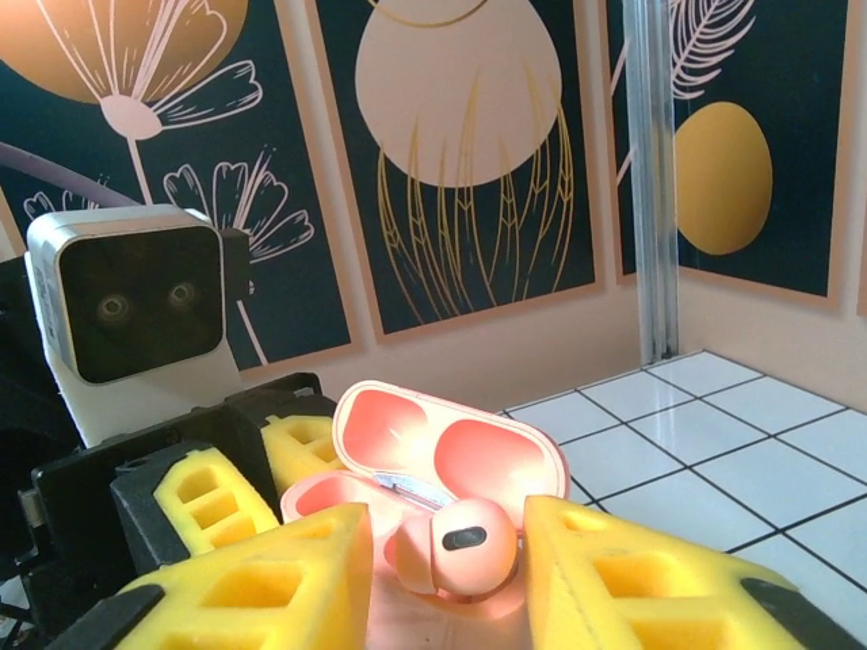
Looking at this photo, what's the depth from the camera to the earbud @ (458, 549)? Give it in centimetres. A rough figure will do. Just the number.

9

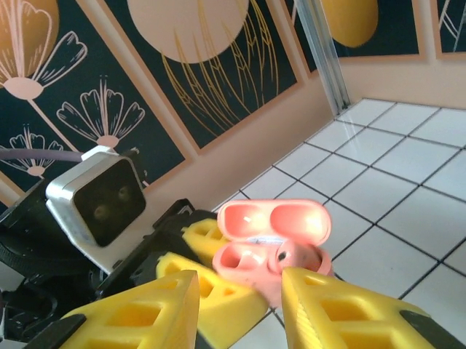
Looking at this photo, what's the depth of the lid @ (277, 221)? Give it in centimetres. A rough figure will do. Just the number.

14

